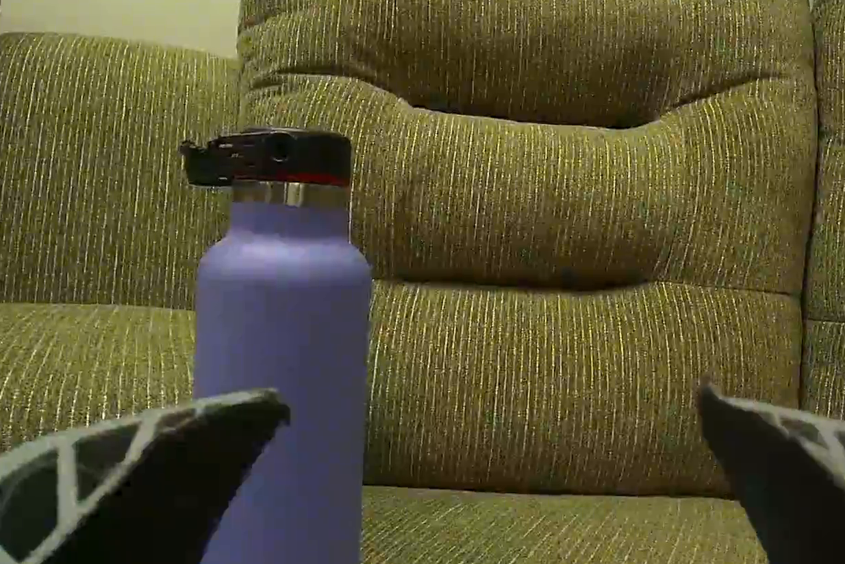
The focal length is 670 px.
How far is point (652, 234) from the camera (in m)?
0.708
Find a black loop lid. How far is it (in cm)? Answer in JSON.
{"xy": [258, 155], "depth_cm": 26.0}
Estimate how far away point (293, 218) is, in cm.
26.3
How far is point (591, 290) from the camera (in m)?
0.726
